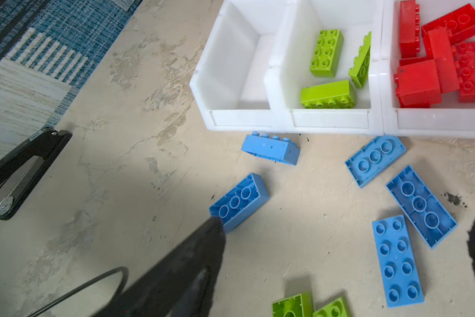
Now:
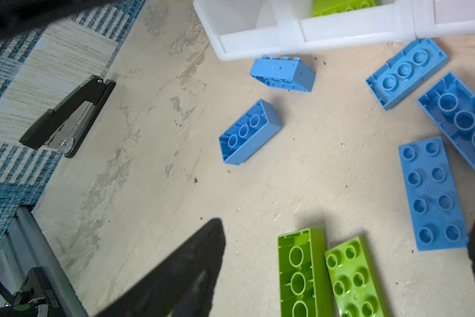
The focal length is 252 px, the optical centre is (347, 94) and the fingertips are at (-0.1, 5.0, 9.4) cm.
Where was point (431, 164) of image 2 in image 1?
[396, 237]
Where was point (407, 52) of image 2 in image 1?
[376, 140]
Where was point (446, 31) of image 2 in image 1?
[406, 133]
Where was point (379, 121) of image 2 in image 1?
[355, 195]
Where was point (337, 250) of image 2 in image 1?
[323, 311]
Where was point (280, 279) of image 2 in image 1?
out of view
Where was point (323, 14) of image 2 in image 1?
[311, 106]
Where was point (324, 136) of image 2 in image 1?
[308, 207]
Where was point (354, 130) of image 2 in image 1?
[335, 203]
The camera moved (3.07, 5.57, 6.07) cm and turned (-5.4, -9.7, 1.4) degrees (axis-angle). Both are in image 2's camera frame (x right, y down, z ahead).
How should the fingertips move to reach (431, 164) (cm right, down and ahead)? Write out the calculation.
In image 1: (396, 237)
Lens distortion: small, but non-square pixels can throw off triangulation
Depth ≈ 17.0 cm
Right of the camera ≈ 5.7 cm
Down from the camera ≈ 4.4 cm
Offset = (right, down, depth) - fingertips = (5.7, 4.4, 17.0) - (-0.1, 5.0, 9.4) = (5.8, -0.6, 7.6) cm
Between the fingers? no
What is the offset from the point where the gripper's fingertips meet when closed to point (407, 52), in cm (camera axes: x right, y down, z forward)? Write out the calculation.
In image 1: (376, 140)
Lens distortion: small, but non-square pixels can throw off triangulation
Depth ≈ 22.1 cm
Right of the camera ≈ 5.2 cm
Down from the camera ≈ -3.5 cm
Offset = (right, down, depth) - fingertips = (5.2, -3.5, 22.1) - (-0.1, 5.0, 9.4) = (5.3, -8.5, 12.7) cm
Between the fingers? no
